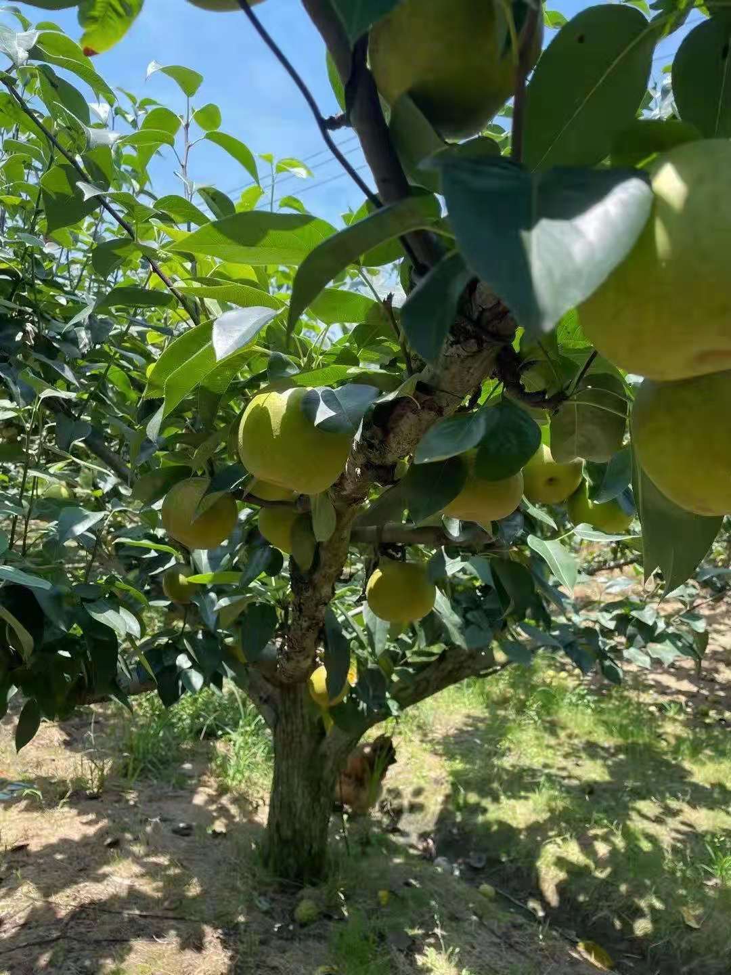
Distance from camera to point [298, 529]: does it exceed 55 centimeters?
yes
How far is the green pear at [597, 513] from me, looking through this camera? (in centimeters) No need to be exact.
roughly 112 centimeters
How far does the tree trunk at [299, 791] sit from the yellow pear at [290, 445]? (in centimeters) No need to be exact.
roughly 145 centimeters
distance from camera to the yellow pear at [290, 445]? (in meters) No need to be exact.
roughly 0.83 meters
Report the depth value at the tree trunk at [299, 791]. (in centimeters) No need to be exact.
roughly 211 centimeters
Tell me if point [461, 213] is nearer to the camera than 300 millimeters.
no
